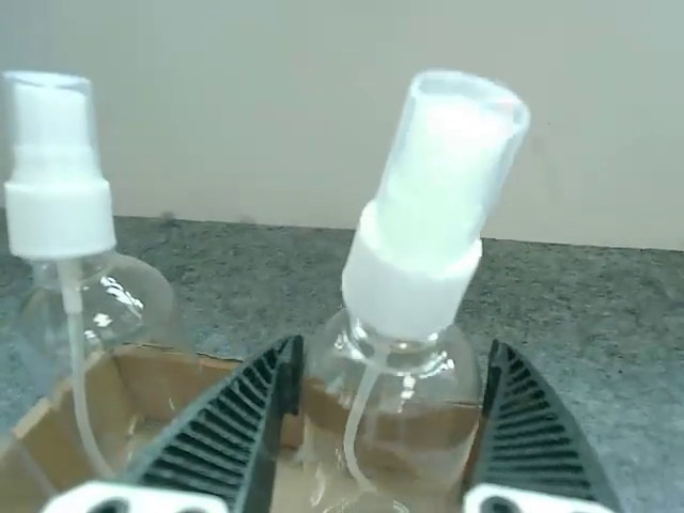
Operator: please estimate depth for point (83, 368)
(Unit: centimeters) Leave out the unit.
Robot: 12.6
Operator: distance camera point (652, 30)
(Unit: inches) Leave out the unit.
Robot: 8.9
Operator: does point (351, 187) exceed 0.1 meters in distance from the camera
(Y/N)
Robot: Y
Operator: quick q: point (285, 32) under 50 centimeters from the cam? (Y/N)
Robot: Y
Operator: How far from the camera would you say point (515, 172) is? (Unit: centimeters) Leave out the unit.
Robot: 28.0
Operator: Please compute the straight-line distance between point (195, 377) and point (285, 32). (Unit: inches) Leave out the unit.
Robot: 7.5
